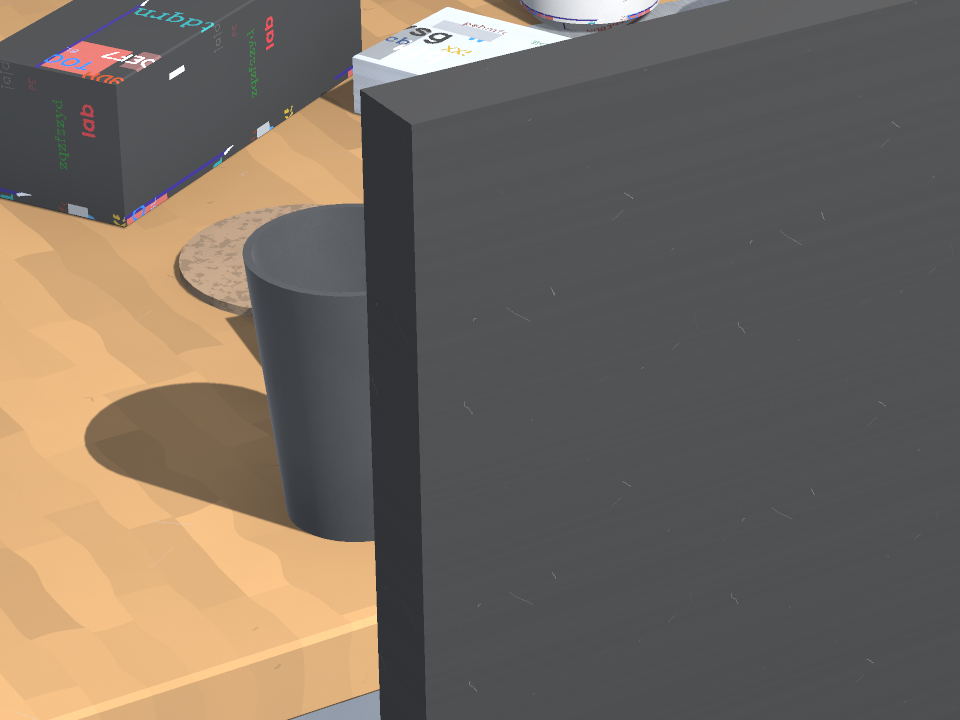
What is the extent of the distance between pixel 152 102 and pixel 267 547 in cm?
28.7

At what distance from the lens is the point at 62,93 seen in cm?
137.2

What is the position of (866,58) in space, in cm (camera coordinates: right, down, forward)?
(7.8, -6.1, 68.7)

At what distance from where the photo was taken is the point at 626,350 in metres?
0.685

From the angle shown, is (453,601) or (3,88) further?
(3,88)

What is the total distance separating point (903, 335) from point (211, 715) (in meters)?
0.431

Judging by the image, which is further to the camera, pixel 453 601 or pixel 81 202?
pixel 81 202

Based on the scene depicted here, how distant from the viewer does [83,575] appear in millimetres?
1144

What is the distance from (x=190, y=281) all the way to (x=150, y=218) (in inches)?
2.79

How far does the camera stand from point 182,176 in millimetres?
1416

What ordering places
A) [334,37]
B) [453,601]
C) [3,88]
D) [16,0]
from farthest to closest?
[16,0] → [334,37] → [3,88] → [453,601]

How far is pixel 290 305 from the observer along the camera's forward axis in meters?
1.114

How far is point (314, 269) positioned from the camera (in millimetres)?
1172

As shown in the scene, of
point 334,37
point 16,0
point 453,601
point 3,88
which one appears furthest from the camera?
point 16,0

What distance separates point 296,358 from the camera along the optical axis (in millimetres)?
1125

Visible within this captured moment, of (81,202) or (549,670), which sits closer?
(549,670)

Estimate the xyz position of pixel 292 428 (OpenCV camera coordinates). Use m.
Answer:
(-0.063, 0.023, 1.145)

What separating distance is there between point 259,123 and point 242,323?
0.577 ft

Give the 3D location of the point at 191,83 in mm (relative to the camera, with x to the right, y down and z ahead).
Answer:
(-120, -115, 1406)

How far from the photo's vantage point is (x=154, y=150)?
1392 millimetres

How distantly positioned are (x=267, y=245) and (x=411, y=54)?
1.106 ft

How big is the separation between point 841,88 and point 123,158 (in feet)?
2.363

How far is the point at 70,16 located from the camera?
1.420 m
